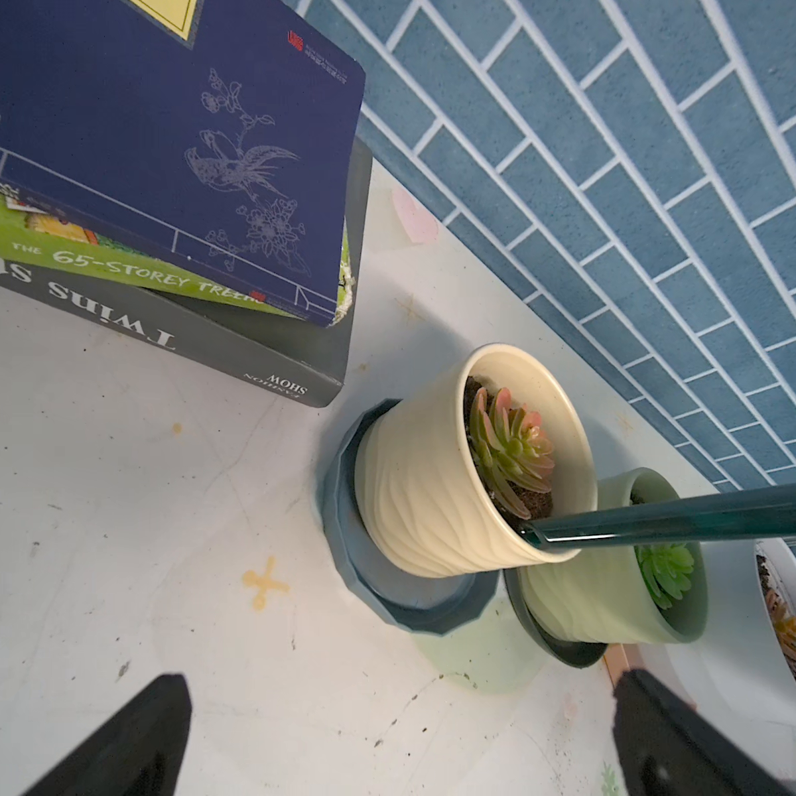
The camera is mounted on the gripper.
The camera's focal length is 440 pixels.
[request] distance from fingertips to the blue-grey saucer located at column 417, row 603? No need to be exact.
[reply] around 7 inches
[request] From the tips of the fingers, how far is it to the white pot located at column 435, row 523? No need to be exact.
[reply] around 5 inches
[request] What's the approach distance from the fingertips to the pink-tipped succulent? No need to be exact.
[reply] around 5 inches
[request] The pink-tipped succulent sits on which side of the fingers, left or right?
[reply] right
